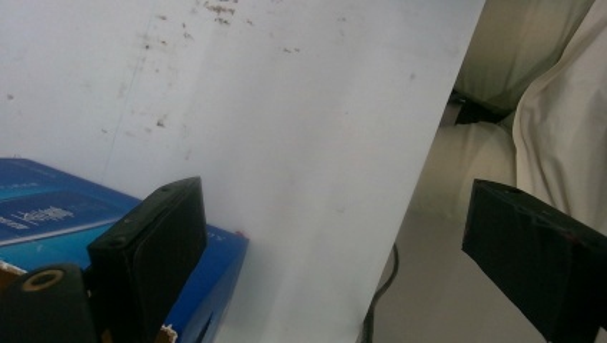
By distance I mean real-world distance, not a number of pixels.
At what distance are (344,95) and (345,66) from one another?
0.027 m

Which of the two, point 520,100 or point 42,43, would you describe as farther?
point 520,100

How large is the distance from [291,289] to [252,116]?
0.573ft

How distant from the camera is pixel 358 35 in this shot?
0.292 meters

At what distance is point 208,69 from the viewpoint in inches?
11.76

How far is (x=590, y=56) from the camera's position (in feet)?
1.144

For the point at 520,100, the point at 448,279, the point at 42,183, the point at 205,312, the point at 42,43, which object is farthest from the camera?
the point at 448,279

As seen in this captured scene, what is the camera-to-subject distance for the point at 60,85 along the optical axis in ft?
1.005

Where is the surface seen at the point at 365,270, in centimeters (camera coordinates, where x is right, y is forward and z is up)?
(6.1, 30.3, -9.6)

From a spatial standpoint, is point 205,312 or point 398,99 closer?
point 205,312

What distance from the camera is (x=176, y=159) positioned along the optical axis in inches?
12.04

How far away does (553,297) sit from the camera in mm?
65

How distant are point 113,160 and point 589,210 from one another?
510 millimetres

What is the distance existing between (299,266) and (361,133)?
14.3 cm

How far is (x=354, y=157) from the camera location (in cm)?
29.7

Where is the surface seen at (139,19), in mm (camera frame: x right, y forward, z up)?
(-159, 298, 148)

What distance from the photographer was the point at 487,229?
0.278 feet

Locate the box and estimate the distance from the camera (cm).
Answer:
(49, 215), 20.9 cm
